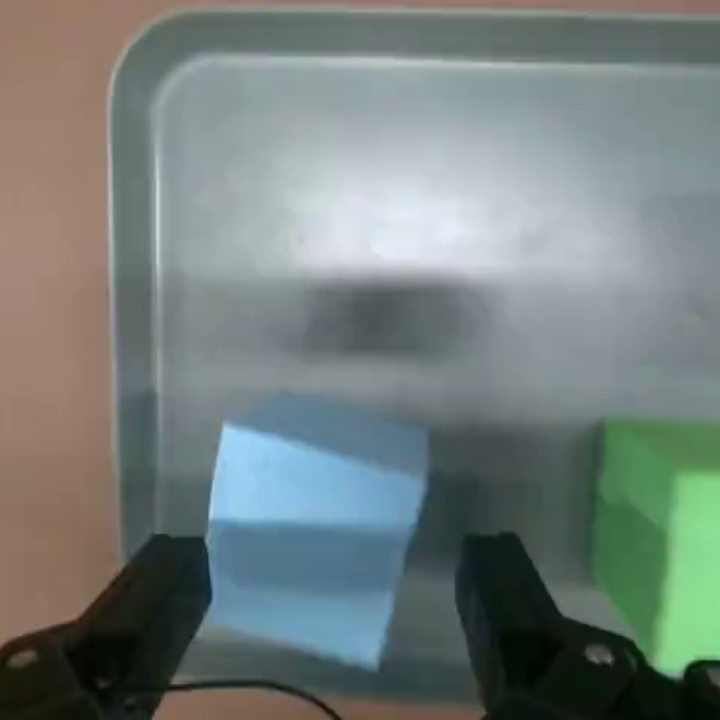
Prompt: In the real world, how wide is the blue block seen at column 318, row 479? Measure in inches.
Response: ~2.2 in.

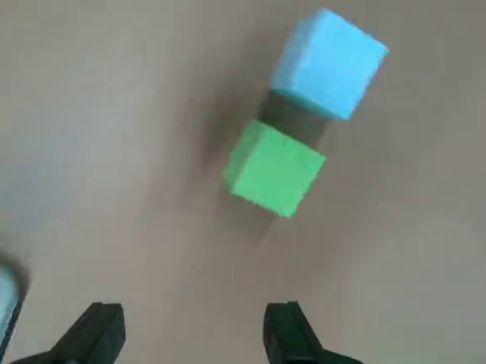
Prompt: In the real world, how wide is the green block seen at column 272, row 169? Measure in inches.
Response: ~3.1 in.

